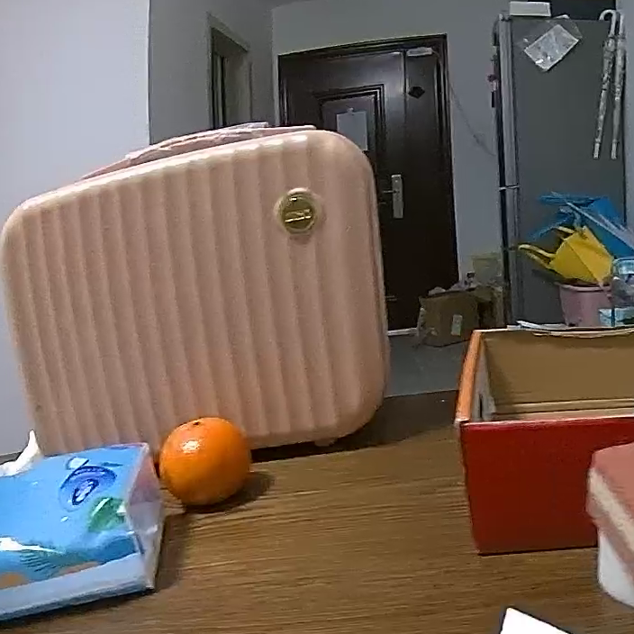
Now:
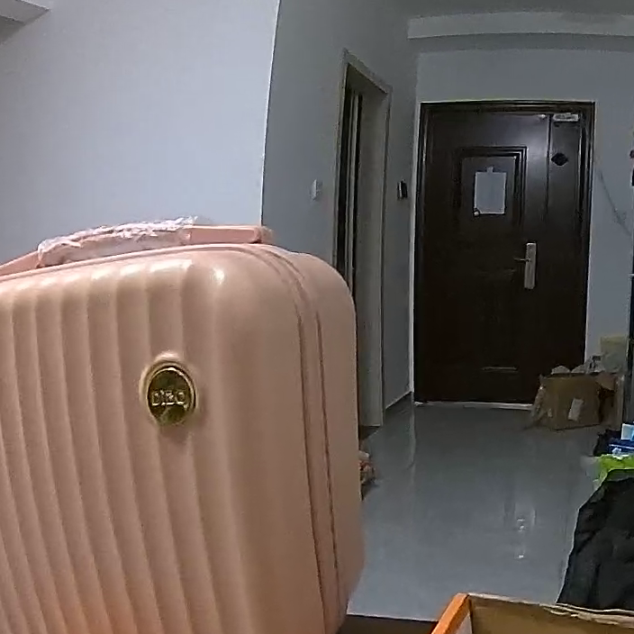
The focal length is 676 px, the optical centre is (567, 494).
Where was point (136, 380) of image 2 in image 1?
[271, 208]
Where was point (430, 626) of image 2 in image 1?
[436, 393]
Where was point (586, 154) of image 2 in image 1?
[442, 84]
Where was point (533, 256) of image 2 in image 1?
[399, 187]
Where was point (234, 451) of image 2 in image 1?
[343, 242]
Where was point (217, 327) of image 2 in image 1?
[332, 168]
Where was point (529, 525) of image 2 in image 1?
hidden
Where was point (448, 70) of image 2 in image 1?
[301, 21]
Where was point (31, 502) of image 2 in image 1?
[171, 311]
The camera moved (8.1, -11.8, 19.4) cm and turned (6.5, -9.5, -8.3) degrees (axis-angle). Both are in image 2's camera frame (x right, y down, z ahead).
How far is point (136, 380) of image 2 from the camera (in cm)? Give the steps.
Same point in image 1: (271, 208)
Lens distortion: too large to triangulate
Estimated depth ≈ 24.2 cm
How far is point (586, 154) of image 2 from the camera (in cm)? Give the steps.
Same point in image 1: (442, 84)
Lens distortion: too large to triangulate
Estimated depth ≈ 404.5 cm
